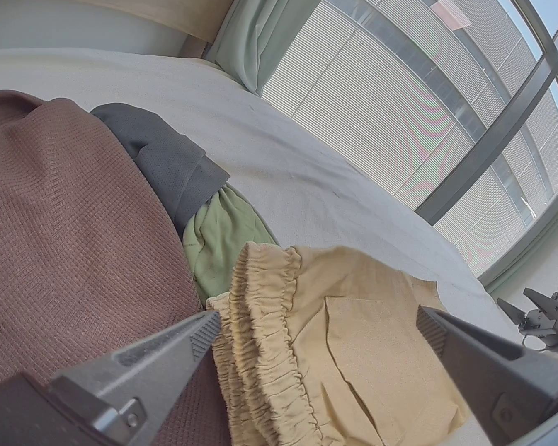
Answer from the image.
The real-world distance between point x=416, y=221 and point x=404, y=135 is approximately 51 centimeters.
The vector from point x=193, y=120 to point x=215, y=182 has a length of 21 centimeters.
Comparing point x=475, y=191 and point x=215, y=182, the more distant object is point x=475, y=191.
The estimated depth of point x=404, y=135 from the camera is 103 centimeters.
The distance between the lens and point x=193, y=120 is 33 centimeters.
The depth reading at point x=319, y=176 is 52 centimeters.
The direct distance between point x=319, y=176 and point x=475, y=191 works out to 136 centimeters.
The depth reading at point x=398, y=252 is 46 centimeters.
